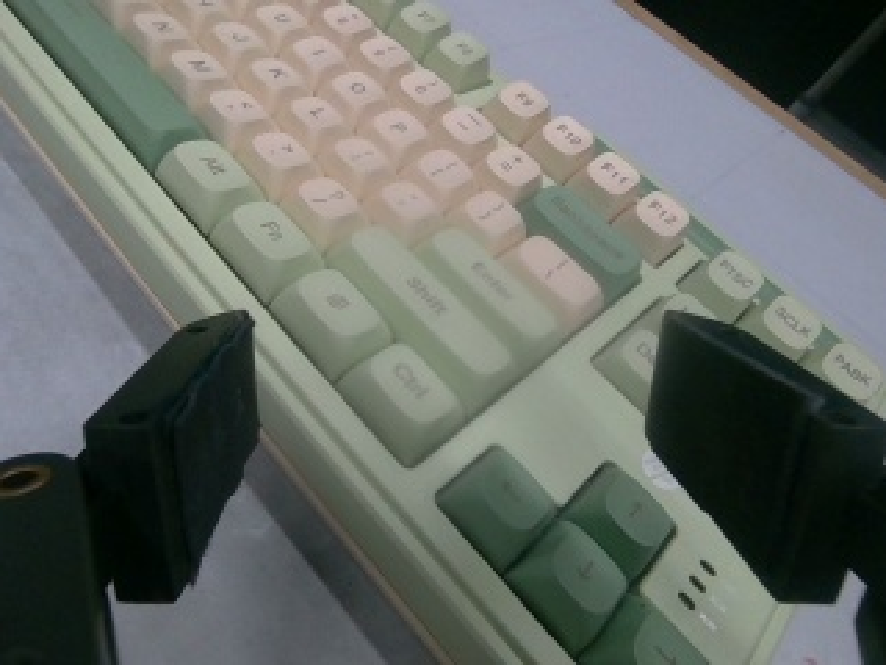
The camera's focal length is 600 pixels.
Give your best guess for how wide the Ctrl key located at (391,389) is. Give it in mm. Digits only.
22
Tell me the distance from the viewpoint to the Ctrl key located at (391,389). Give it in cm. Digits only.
12.1
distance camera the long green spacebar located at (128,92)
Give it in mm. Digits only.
149
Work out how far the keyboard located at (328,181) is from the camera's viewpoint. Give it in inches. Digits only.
5.9
